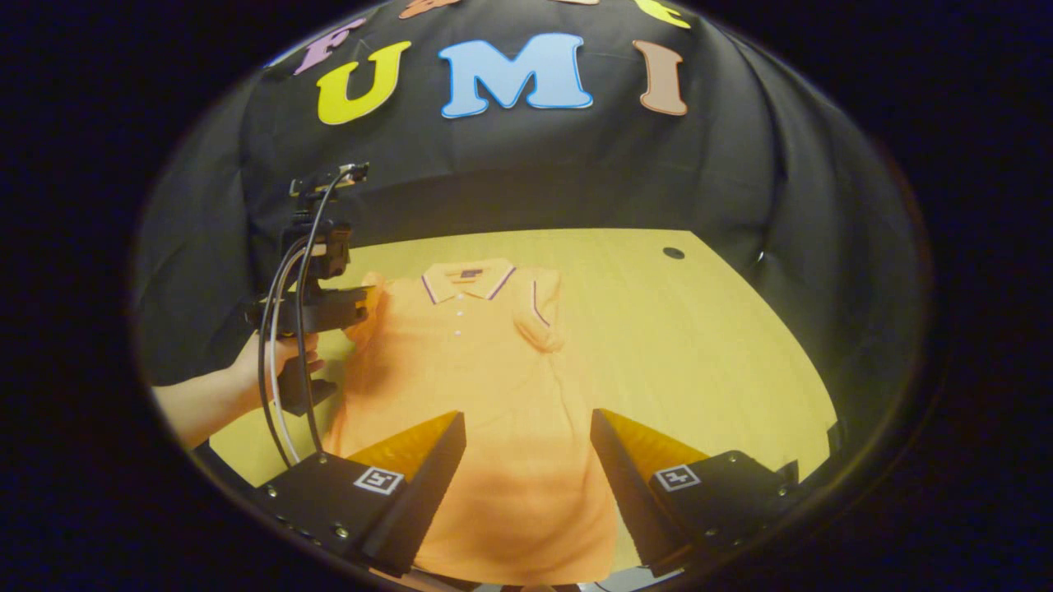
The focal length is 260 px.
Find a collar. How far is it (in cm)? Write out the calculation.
Pixel: (491, 270)
Endpoints: (423, 285), (508, 277)
Span in the image = sqrt((508 - 423)**2 + (285 - 277)**2) = 85 px
True span ~ 14.6 cm
Depth = focal length * true span / span in the image = 260 * 14.6 / 85 = 44.7 cm
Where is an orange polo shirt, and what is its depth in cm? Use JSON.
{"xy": [458, 339], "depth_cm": 32.8}
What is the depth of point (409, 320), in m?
0.358
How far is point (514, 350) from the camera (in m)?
0.312
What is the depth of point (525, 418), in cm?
24.0
